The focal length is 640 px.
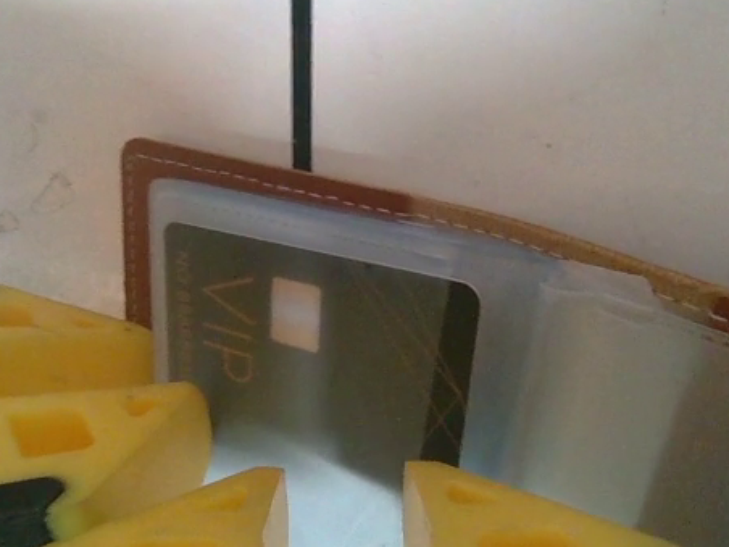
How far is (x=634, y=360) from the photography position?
8.9cm

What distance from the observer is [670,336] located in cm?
8.7

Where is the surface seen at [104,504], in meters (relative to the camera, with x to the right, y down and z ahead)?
(-0.032, 0.029, 0.078)

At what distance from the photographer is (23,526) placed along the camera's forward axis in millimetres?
69

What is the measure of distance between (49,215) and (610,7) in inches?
4.71

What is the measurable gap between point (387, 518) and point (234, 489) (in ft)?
0.089

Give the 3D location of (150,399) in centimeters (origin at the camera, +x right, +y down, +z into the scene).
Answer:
(-3.4, 2.0, 9.9)

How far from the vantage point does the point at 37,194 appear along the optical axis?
13.9 centimetres

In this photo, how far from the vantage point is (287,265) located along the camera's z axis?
0.314ft

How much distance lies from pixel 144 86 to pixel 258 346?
0.182 feet

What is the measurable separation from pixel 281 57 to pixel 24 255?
0.087 m

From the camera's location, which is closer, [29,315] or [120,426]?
[120,426]

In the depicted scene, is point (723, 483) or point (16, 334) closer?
point (723, 483)

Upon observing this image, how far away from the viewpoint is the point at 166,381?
0.113m

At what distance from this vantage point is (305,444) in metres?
0.099

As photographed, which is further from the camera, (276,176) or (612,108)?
(276,176)

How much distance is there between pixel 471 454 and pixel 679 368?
3.0cm

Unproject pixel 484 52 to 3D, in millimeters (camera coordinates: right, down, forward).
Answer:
(16, -30, 88)

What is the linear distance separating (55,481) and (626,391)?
0.248 ft

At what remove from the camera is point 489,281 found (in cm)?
9.1

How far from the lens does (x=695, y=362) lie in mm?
86
